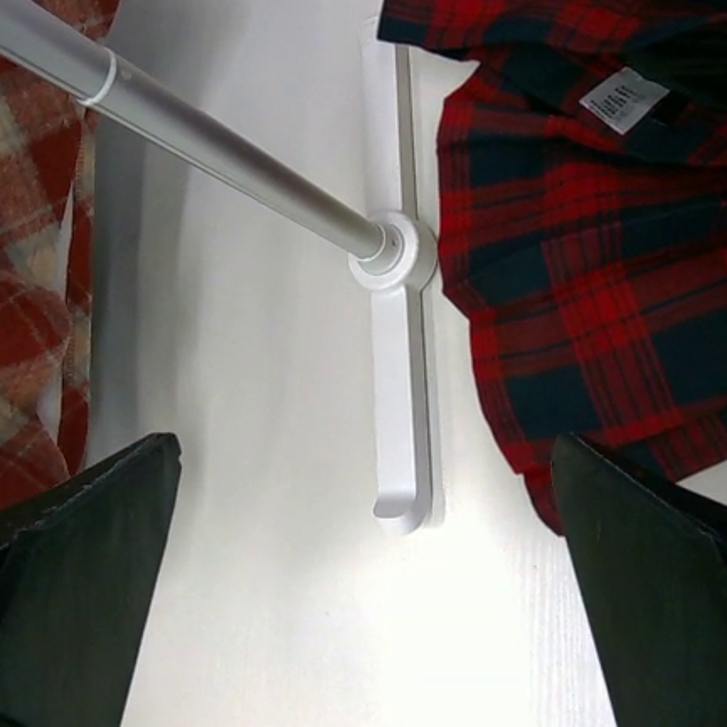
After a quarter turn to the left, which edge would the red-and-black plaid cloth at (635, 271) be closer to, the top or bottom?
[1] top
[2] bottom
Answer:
1
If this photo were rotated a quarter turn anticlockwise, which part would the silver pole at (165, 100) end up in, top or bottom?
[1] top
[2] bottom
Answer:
2
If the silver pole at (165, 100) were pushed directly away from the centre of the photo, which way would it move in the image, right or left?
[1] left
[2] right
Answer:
1
